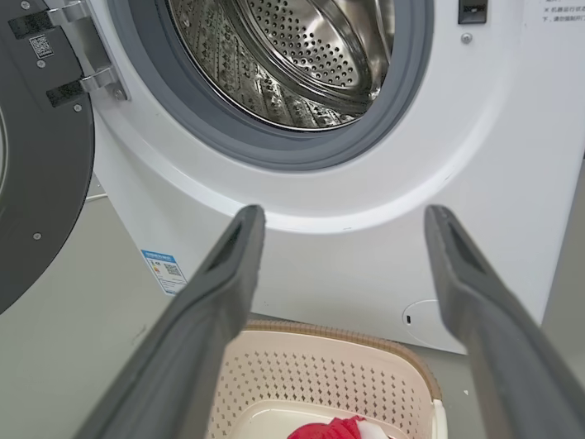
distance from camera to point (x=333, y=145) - 44.3 centimeters
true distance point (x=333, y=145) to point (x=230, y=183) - 16.4 centimeters
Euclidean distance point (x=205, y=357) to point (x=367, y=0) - 74.3 centimeters
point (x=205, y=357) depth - 7.7 centimeters
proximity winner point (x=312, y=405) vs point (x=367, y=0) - Point (x=312, y=405)
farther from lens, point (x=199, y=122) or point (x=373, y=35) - Point (x=373, y=35)
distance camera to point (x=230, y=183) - 54.5 centimeters
